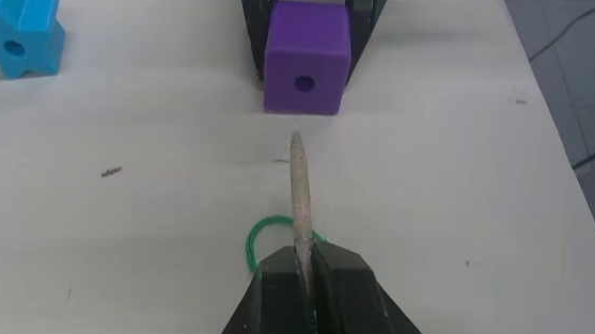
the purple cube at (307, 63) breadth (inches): 1.1
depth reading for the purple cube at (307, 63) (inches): 5.6
